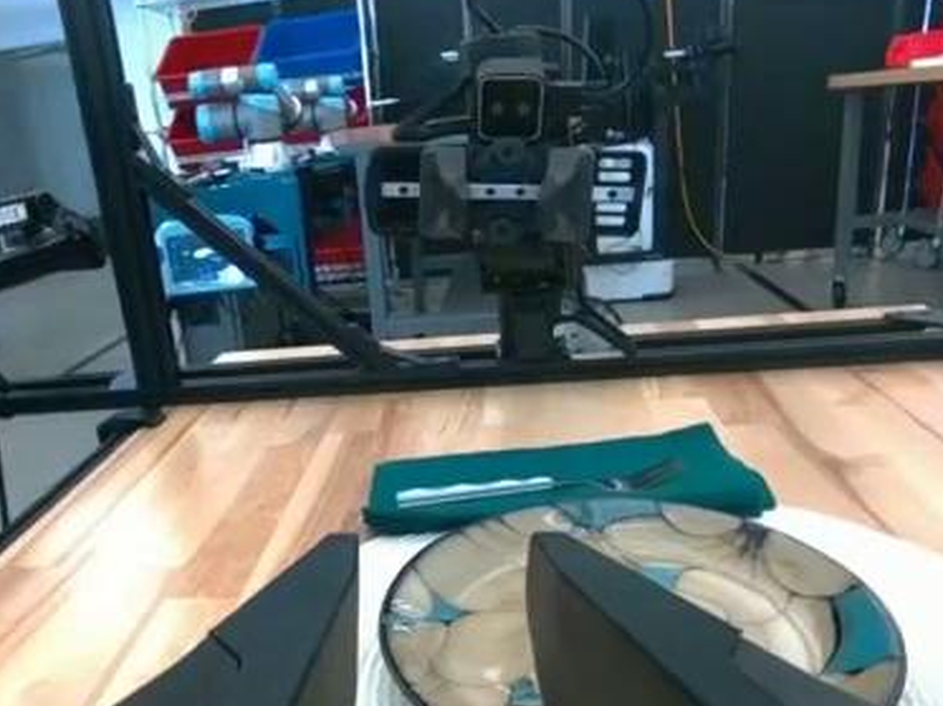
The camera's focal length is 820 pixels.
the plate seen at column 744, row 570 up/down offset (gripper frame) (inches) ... down by 5.9
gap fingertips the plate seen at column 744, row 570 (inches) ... 13.5
